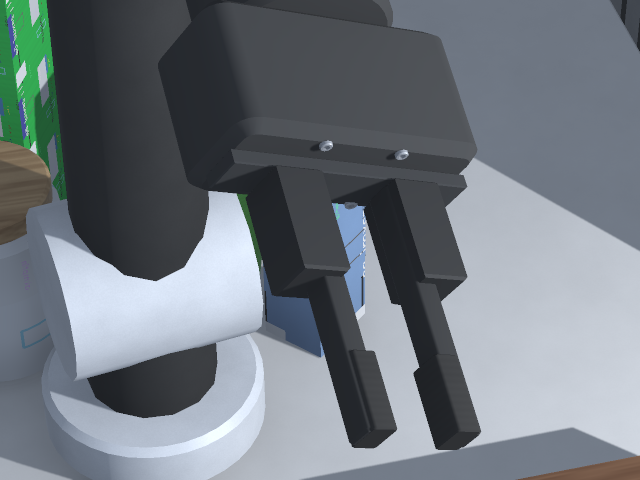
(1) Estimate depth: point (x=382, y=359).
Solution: 4.2 ft
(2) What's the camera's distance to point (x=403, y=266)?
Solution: 2.6 ft
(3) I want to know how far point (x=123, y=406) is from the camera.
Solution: 4.0 ft
